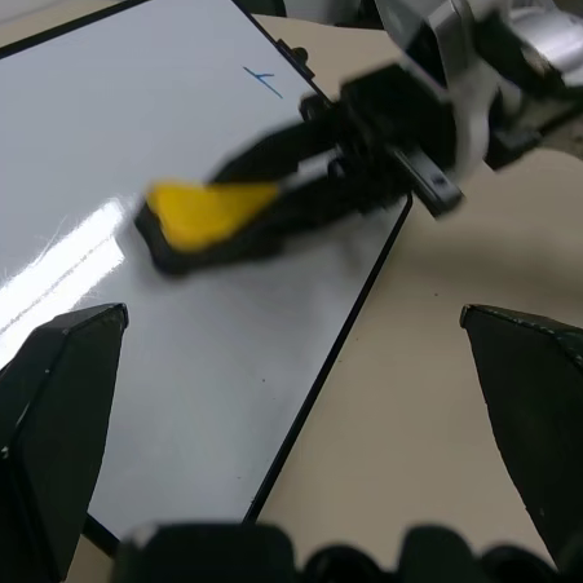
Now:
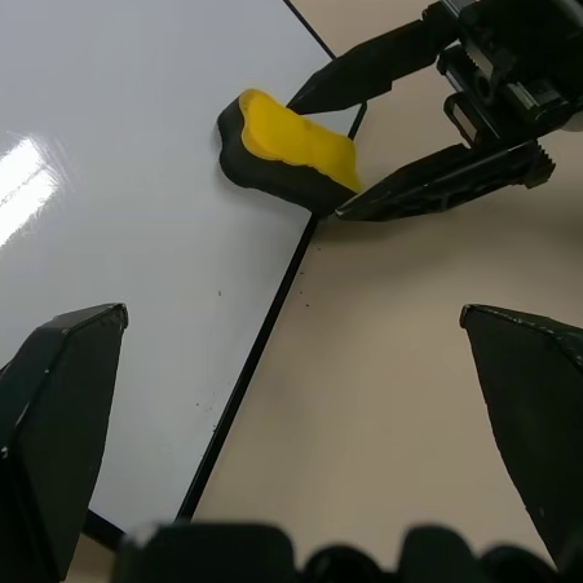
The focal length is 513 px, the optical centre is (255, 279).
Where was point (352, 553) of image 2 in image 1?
on the gripper
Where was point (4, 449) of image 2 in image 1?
on the gripper
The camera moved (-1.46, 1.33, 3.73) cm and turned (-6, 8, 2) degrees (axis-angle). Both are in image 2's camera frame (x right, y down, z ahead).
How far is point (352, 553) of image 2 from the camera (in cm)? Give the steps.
Same point in image 1: it moves with the camera, so can't triangulate
Depth: about 6.2 cm
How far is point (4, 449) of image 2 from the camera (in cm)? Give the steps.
Same point in image 1: it moves with the camera, so can't triangulate
Depth: about 5.8 cm
